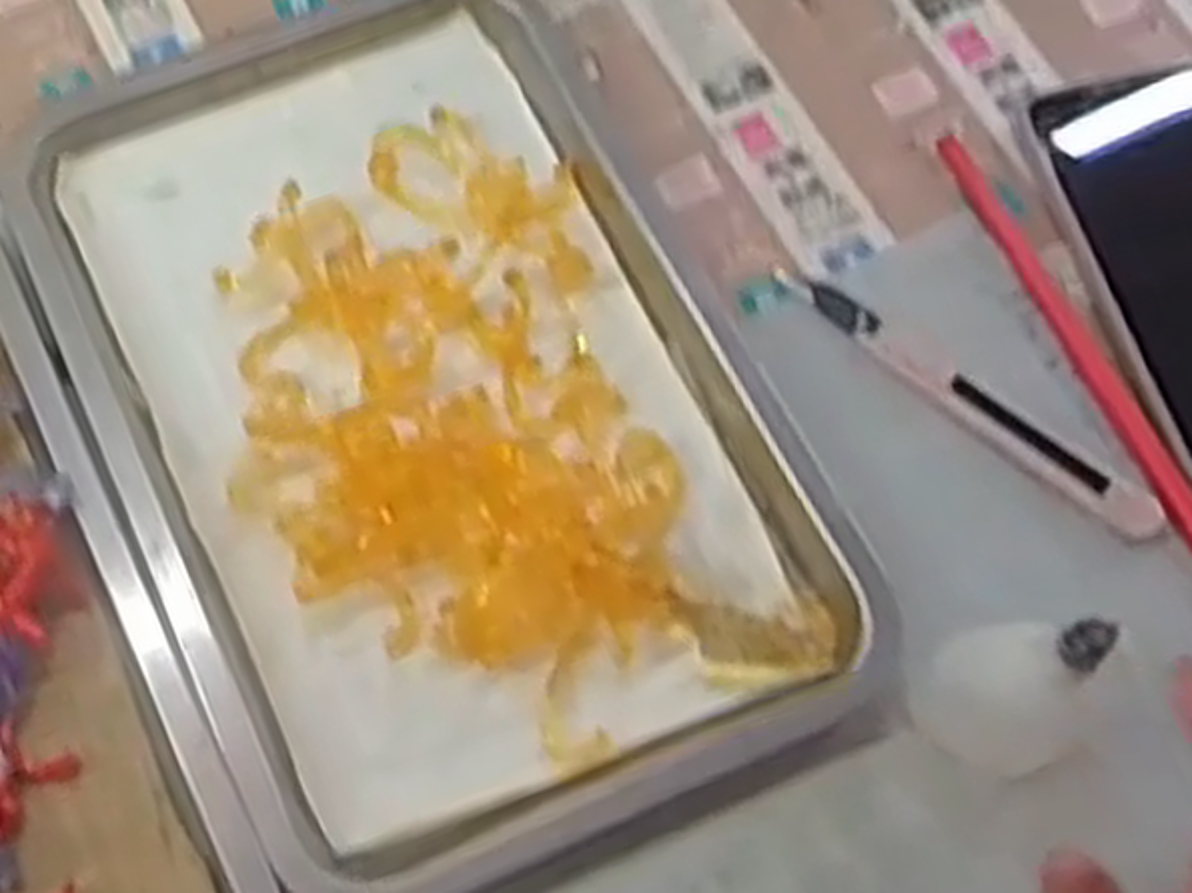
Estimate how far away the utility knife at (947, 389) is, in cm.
53.8
